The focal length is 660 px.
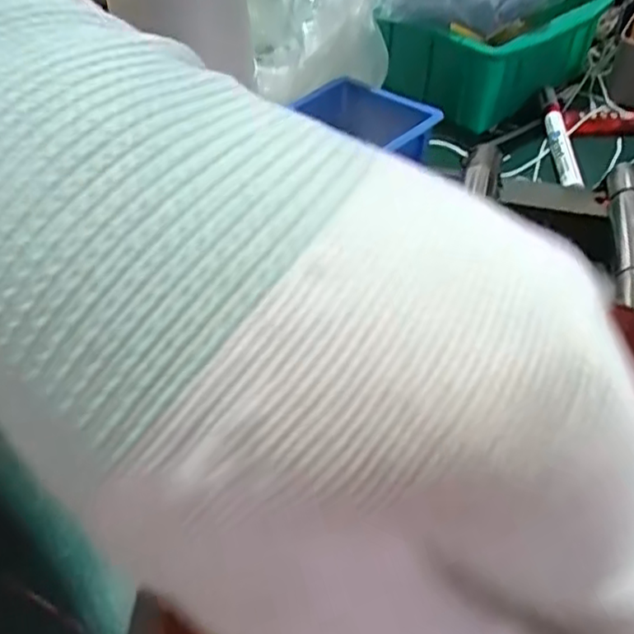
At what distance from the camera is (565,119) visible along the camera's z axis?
56.4 centimetres

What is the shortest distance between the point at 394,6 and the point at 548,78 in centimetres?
15.8

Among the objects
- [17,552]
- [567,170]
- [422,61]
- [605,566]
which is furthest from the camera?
[422,61]

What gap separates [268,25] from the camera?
63.2 cm

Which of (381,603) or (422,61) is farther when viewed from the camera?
(422,61)

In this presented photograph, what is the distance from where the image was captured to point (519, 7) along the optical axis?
0.538 meters

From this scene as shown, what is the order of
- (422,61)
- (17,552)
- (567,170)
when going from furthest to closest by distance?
(422,61) → (567,170) → (17,552)

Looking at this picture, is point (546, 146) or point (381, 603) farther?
point (546, 146)

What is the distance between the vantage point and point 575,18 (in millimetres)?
557

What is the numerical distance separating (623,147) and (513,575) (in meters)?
0.551

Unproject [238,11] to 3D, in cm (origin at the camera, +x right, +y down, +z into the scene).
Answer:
(-5.3, -20.5, 44.0)

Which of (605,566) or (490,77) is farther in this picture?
(490,77)

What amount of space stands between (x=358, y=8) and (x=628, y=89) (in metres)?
0.255

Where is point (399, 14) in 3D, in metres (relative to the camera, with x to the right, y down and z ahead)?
(0.070, -0.257, 0.558)

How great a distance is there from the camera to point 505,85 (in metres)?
0.547

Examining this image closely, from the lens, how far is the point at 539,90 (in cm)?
59.2

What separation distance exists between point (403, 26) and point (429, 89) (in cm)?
6.0

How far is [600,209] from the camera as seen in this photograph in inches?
17.64

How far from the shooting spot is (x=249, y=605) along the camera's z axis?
83 mm

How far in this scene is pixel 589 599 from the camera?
0.249ft

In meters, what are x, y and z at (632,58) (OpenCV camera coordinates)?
(0.273, -0.224, 0.568)

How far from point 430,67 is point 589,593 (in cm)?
54.4

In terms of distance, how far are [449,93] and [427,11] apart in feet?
0.230
